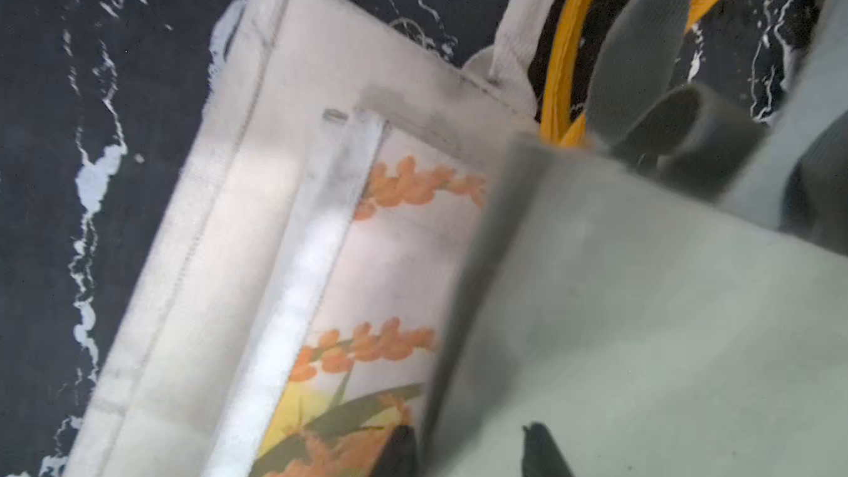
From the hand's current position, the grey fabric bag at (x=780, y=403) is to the right.
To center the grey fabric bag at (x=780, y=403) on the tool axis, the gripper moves 4.1in to the right and 1.3in down.
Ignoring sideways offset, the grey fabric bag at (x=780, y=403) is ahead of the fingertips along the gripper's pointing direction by 1.5in.
